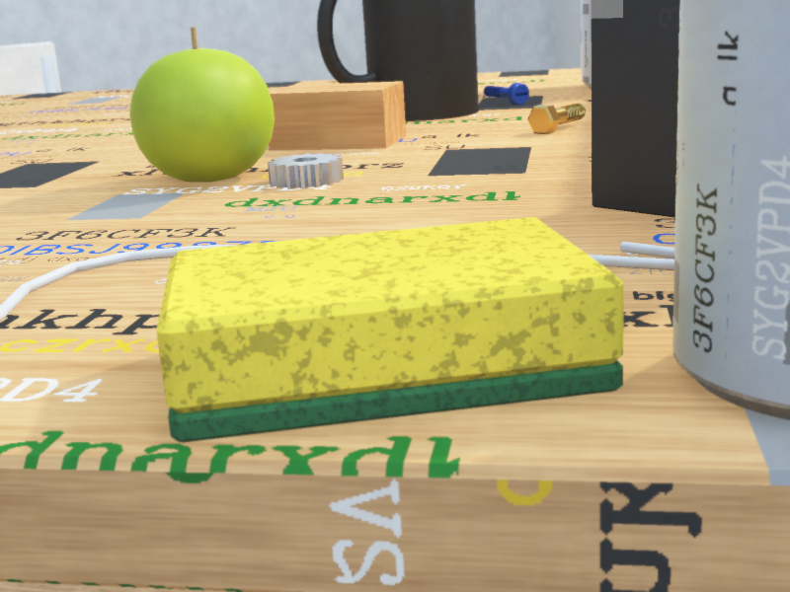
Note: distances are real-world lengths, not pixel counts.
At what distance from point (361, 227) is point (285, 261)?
146mm

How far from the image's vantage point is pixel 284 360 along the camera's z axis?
204 mm

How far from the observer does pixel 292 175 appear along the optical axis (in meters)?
0.465

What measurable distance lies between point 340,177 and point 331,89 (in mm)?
119

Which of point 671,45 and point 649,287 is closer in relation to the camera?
point 649,287

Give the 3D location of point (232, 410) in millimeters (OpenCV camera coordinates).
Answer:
(-33, 23, 206)

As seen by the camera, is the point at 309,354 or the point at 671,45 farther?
the point at 671,45

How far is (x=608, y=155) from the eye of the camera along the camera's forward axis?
379 mm

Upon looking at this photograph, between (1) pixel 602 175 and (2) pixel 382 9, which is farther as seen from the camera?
(2) pixel 382 9

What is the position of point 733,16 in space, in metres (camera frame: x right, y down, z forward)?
(0.061, -0.051, 0.185)

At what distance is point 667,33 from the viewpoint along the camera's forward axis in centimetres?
35.0

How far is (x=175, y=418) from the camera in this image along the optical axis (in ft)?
0.673

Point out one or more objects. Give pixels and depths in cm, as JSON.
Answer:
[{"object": "bolt", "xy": [513, 93], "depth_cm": 71.3}, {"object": "block", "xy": [338, 116], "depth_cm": 56.6}]

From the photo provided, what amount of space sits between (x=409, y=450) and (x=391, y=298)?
31 millimetres

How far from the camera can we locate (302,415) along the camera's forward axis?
0.684ft

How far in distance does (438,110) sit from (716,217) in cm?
48.3

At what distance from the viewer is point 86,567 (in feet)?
0.686

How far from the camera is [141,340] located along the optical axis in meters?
0.271
